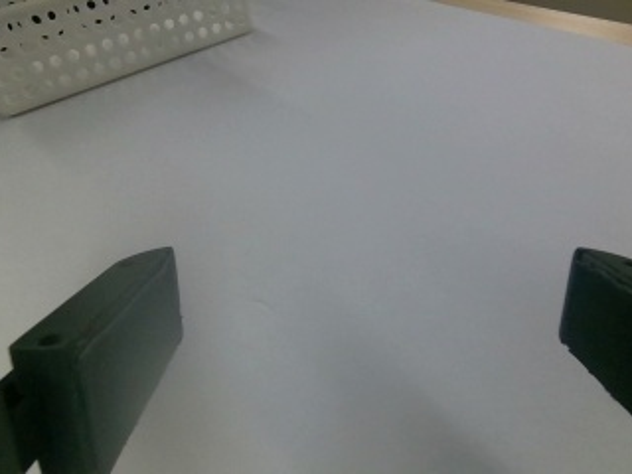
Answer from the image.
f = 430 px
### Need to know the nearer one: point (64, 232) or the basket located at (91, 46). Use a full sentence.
Point (64, 232) and the basket located at (91, 46) differ in depth, and the closer of them is point (64, 232).

